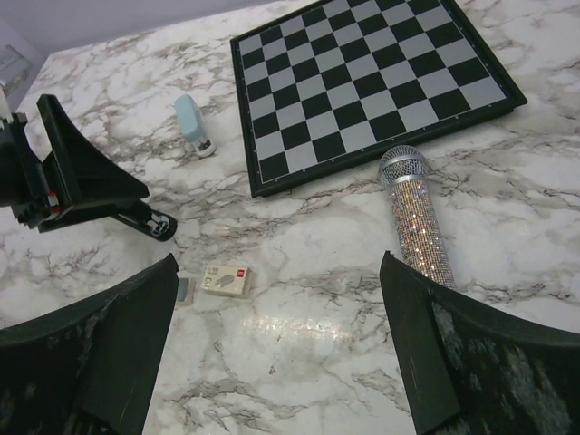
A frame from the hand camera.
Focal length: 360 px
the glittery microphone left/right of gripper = right
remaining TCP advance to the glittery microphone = 18.3 cm
